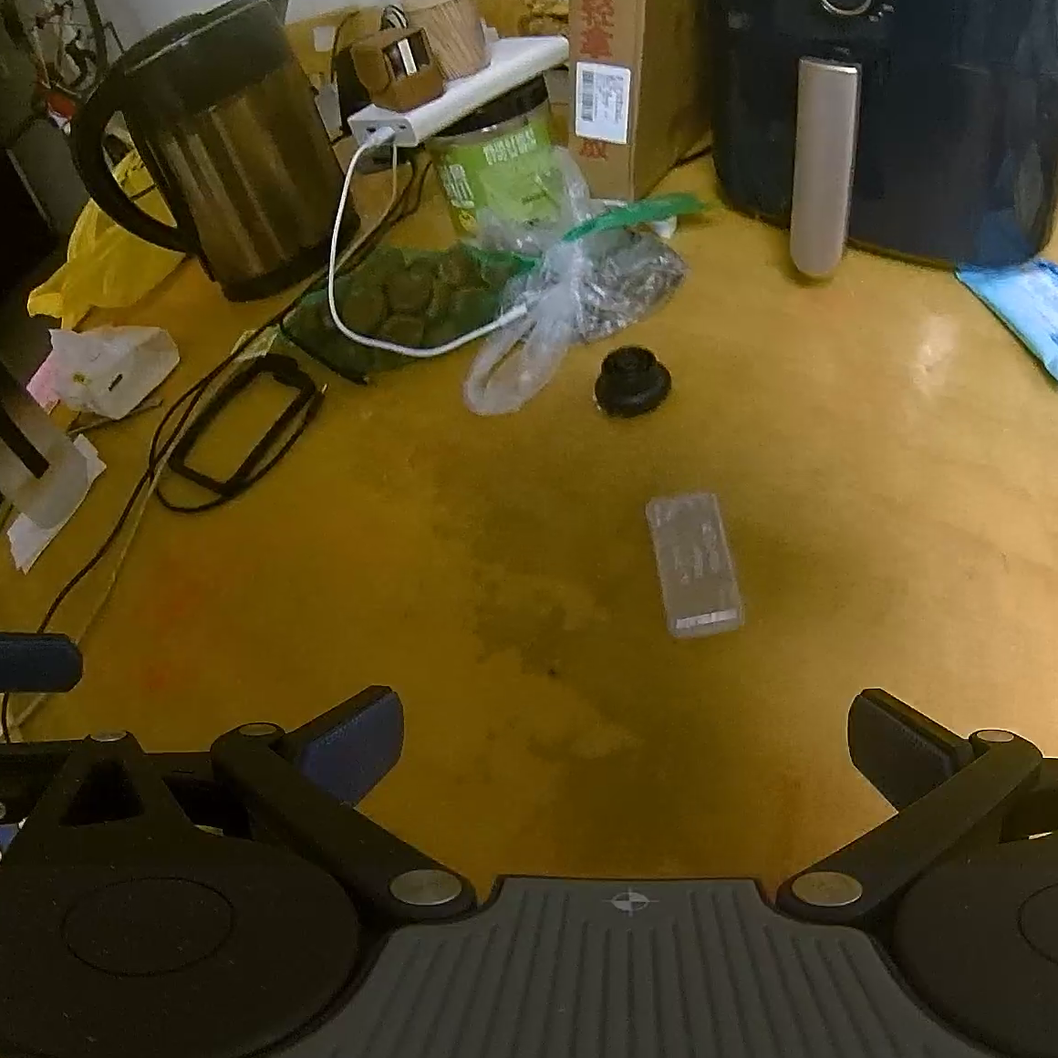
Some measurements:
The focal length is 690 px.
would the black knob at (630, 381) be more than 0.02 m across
Yes

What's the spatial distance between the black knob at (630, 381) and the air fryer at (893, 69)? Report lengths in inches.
9.5 in

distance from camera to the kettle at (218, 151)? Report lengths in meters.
0.425 m

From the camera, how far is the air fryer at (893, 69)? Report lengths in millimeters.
302 mm

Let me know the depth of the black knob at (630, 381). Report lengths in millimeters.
354 mm

